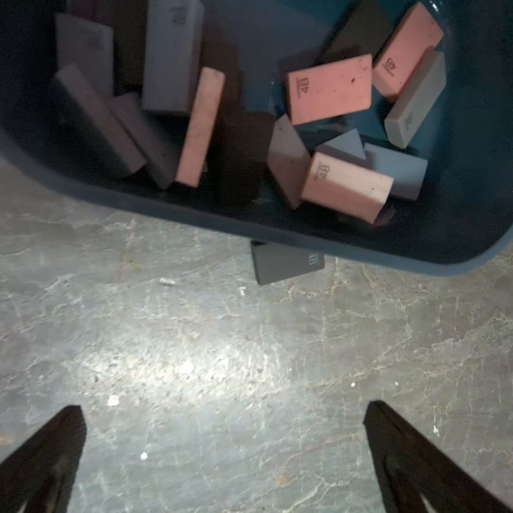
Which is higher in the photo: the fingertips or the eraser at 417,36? the eraser at 417,36
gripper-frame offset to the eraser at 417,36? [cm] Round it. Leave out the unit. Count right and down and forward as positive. 11, -12, 14
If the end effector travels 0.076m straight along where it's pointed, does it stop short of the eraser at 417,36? yes
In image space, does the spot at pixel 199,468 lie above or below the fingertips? below
